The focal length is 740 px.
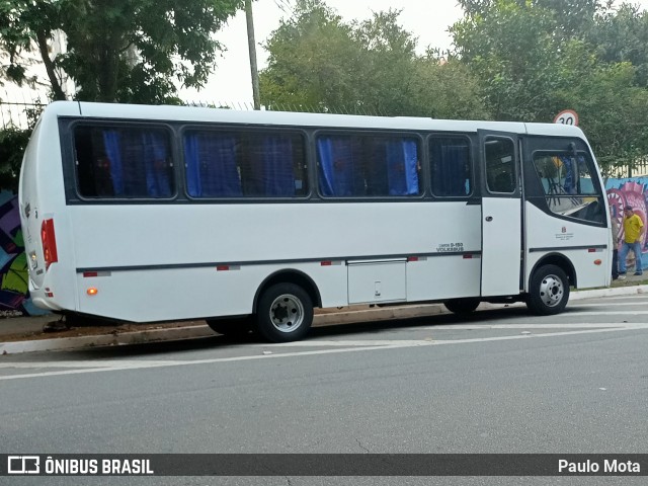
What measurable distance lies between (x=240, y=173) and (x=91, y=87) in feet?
15.1

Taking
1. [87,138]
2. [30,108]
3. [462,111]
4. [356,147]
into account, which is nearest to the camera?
[87,138]

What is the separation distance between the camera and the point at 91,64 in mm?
12898

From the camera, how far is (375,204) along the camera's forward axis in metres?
10.9

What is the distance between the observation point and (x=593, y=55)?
24344 mm

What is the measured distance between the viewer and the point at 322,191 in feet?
34.3

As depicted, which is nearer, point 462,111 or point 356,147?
point 356,147

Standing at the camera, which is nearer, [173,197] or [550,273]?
[173,197]

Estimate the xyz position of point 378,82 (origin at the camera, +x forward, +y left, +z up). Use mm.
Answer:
(20172, -1473, 4364)

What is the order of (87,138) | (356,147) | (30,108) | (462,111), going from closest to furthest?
(87,138) < (356,147) < (30,108) < (462,111)

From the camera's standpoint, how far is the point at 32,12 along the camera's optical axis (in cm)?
1095

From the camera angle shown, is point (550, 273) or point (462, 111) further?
point (462, 111)

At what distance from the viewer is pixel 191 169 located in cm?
965

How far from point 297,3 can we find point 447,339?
17038 millimetres

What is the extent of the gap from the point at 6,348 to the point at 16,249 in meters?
3.77

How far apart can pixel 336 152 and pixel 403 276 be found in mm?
2091

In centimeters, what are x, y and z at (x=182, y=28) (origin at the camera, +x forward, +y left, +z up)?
(1236, 235, 357)

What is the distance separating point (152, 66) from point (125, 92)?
707 mm

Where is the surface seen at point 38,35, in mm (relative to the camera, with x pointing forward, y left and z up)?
(11680, 4488, 3260)

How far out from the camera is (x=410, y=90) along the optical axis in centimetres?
1933

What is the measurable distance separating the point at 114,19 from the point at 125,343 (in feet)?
15.9

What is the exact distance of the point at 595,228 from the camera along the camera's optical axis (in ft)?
41.9

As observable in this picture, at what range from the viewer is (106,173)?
9.12 m
